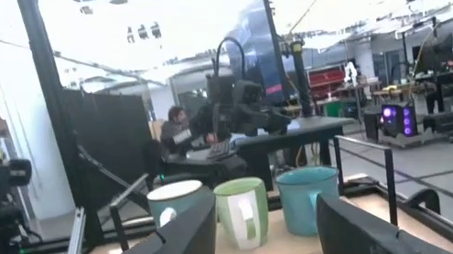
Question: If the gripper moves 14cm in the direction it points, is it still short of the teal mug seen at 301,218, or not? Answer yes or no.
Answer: Yes.

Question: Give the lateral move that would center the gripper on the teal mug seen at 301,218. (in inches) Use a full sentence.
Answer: Laterally, the teal mug seen at 301,218 lies away from the gripper tips by 3.7in right.

